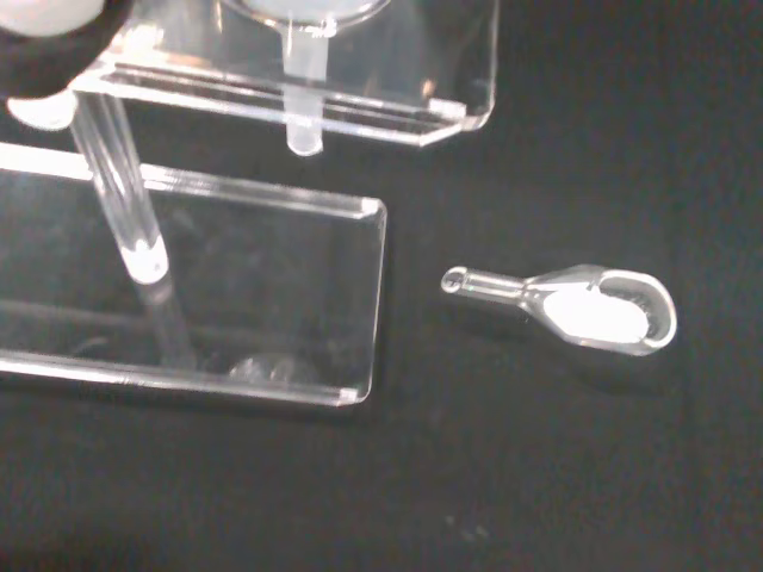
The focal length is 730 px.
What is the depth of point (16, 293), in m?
0.30
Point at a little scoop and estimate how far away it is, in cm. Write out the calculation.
Position in the image: (594, 306)
Edge pixels: (442, 278), (676, 321)
Span in the image = √((676 - 442)² + (321 - 278)²) = 238 px
Actual span ≈ 10.7 cm
Distance = focal length × actual span / span in the image = 730 × 10.7 / 238 = 32.8 cm
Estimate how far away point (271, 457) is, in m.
0.29
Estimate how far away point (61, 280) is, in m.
0.31
